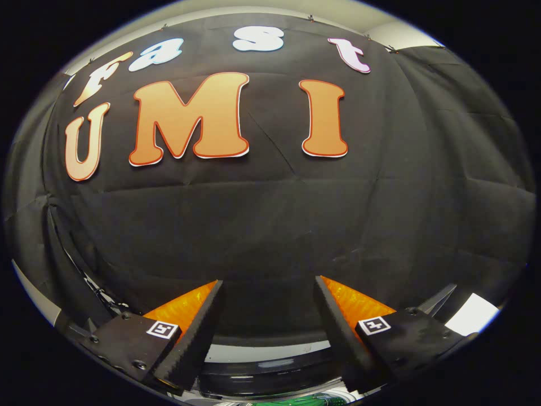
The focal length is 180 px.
distance camera to the black cloth wall seen at (264,225)	588 mm.
camera-to-point (239,131) distance	512 mm.
point (261,202) distance from viewpoint	570 mm.
more distant of point (159,258) / point (408,231)	Point (408,231).
range to point (198,116)	480 mm.
depth to point (408,137)	581 mm.
